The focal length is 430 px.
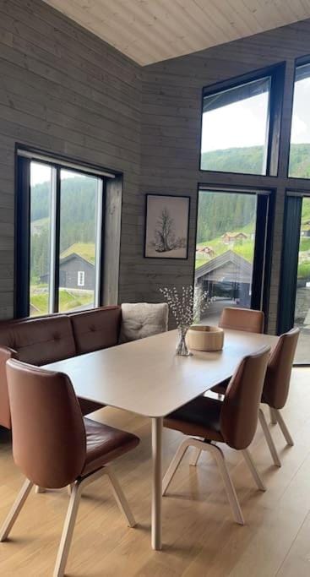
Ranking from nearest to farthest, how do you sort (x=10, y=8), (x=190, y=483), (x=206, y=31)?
(x=190, y=483)
(x=10, y=8)
(x=206, y=31)

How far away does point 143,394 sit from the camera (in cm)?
203

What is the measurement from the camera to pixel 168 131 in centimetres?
468

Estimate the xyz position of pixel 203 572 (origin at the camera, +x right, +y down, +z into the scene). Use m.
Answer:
(0.21, 1.24, 1.87)

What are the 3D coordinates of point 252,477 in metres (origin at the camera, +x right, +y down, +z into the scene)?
(0.61, 1.18, 2.68)

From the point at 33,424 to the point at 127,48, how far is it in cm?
373

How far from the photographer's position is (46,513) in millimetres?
2252

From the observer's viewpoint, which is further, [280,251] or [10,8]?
[280,251]

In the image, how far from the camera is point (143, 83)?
180 inches

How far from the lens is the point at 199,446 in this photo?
232 centimetres

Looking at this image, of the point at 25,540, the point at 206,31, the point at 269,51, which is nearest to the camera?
the point at 25,540

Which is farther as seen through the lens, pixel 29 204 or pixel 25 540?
pixel 29 204

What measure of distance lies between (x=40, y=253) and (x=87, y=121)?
4.29ft

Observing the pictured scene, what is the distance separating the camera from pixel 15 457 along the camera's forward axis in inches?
72.5

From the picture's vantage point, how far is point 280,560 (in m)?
1.96

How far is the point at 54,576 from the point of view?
5.89 feet

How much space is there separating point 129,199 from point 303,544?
3.50 m

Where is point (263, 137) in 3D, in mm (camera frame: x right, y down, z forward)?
(1271, -1778, 5047)

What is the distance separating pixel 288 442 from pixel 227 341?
0.85m

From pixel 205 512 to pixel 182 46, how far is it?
12.9 feet

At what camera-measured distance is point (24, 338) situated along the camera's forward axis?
3133 mm

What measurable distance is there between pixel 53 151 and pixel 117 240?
1.23m

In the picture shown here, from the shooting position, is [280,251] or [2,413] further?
[280,251]
